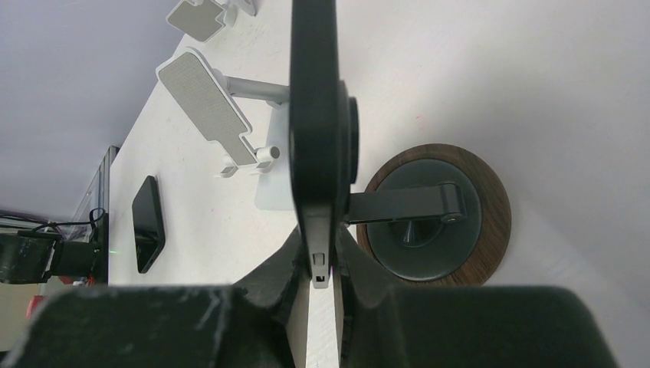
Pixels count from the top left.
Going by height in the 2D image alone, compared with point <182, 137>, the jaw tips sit lower.
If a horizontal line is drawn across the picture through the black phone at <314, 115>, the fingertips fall below it.
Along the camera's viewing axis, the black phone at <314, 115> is 5.5 centimeters out.
